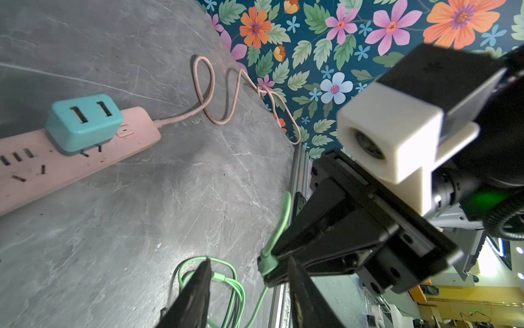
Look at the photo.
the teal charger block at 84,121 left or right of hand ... left
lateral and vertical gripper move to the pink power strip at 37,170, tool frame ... 6.7 inches to the left, then 0.8 inches up
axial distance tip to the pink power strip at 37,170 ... 2.5 inches
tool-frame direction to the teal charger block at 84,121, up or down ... up
